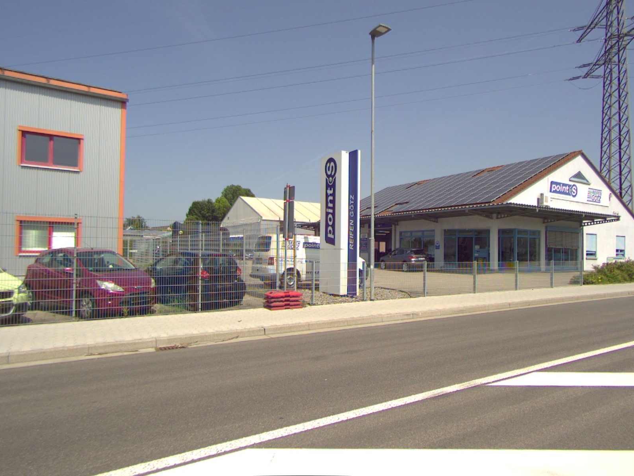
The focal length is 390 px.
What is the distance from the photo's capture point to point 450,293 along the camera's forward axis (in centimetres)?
1252

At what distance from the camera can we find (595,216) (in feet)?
104

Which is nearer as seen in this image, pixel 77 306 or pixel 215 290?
pixel 77 306

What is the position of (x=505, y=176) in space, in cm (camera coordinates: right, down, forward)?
(1360, -424, 2868)

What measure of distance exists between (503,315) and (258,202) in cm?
6204

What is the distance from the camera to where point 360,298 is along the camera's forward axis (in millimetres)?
11007

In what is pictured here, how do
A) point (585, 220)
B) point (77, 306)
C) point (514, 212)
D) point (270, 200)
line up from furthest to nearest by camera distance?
point (270, 200)
point (585, 220)
point (514, 212)
point (77, 306)

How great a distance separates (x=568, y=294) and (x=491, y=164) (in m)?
24.7

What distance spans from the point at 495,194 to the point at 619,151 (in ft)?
90.9

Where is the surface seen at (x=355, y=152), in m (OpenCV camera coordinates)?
(1.20, -2.59, 12.32)

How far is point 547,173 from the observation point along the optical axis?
28.0 m

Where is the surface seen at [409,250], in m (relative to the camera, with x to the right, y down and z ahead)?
(6.14, 0.84, 26.01)

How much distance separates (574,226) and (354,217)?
25.2 meters

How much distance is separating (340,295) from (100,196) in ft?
34.3

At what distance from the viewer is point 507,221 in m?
25.3

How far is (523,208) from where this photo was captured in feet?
75.5

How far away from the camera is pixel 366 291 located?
12525 mm

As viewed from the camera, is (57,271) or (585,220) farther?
(585,220)

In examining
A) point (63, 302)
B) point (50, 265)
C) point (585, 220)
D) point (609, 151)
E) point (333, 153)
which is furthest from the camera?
point (609, 151)

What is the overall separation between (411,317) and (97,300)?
6.89 meters

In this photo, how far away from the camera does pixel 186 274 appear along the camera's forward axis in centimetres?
875

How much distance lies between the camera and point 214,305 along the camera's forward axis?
33.6 ft

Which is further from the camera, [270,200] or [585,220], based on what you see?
[270,200]
